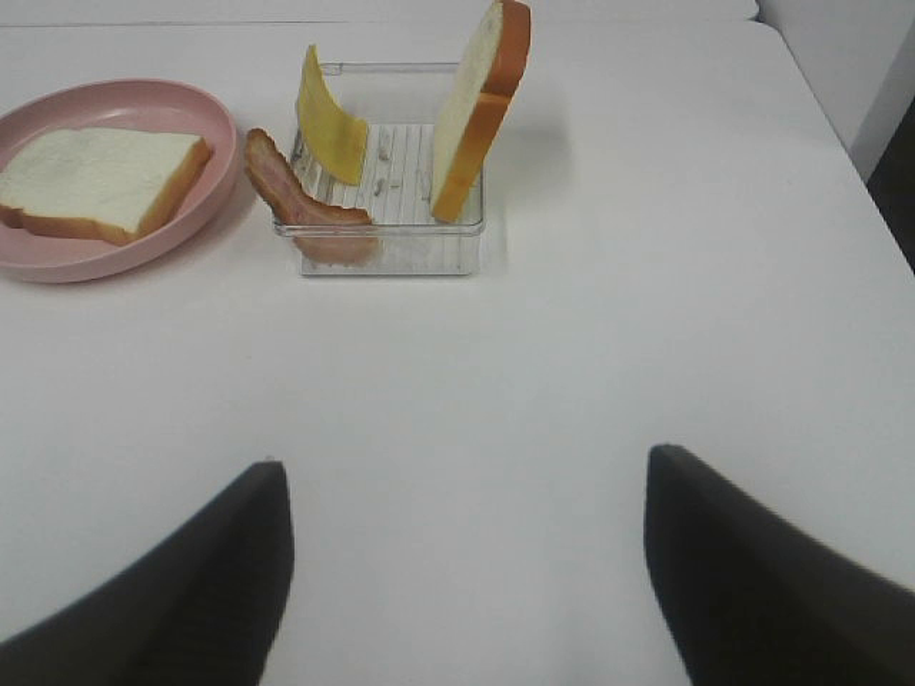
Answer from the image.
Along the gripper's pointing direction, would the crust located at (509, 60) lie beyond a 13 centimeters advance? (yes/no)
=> yes
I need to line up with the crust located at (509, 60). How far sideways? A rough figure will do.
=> right: 3 centimeters
